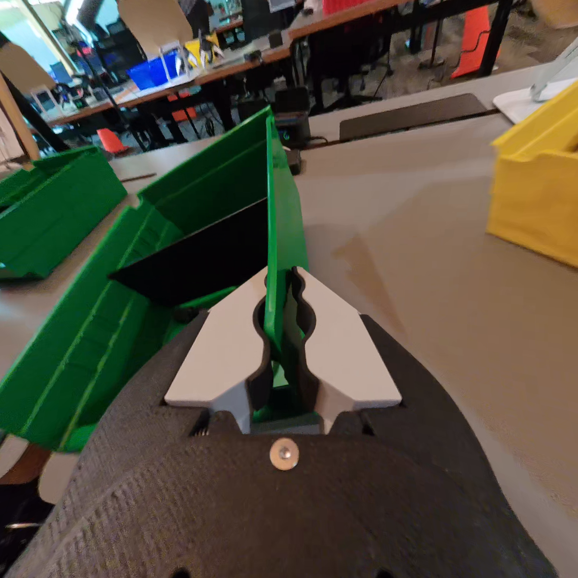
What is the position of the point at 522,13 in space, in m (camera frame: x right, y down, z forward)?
(2.799, -3.304, 2.904)

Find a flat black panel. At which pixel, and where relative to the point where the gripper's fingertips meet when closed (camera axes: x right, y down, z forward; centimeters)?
[200,259], offset (-8.7, -1.4, 8.6)

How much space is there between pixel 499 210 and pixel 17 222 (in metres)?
0.643

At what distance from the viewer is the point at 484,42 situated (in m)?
2.086

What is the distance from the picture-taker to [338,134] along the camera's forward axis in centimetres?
50.7

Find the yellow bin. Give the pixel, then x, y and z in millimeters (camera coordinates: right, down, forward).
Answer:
(538, 200), at (214, -76, 208)

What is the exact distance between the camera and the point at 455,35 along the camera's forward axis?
9.761ft

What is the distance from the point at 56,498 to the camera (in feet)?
0.690

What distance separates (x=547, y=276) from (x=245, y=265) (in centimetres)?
28.6

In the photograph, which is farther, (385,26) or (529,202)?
(385,26)

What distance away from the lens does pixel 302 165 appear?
46.3cm

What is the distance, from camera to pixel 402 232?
301 millimetres

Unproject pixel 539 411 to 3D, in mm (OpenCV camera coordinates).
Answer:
(176, 86, 170)

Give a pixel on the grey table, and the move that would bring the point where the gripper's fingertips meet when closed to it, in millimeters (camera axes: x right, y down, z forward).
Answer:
[406, 250], offset (138, -31, 130)

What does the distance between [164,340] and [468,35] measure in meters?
3.356

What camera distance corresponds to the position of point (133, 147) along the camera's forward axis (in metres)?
3.273

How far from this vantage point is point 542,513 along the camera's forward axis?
0.467 feet

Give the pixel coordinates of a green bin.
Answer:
(203,175)

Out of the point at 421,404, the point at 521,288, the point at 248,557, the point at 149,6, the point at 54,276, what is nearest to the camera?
the point at 248,557

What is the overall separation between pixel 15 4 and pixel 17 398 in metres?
8.043

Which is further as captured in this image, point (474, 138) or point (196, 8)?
point (196, 8)
